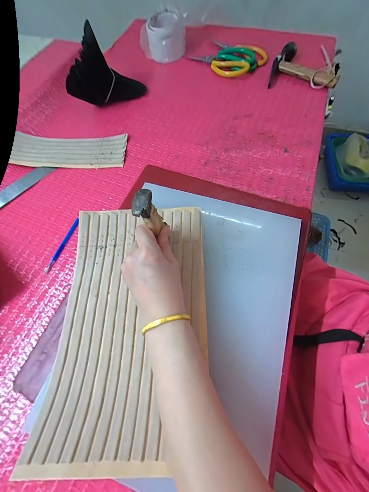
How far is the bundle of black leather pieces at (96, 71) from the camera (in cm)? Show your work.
Endpoints: (84, 22), (146, 93)
Actual size ≈ 20.6 cm
Apparent size = sqrt((146 - 84)^2 + (93 - 22)^2) = 94 px
Focal length ≈ 200 px
Distance from the camera = focal length * actual size / apparent size = 200 * 20.6 / 94 = 43.8 cm
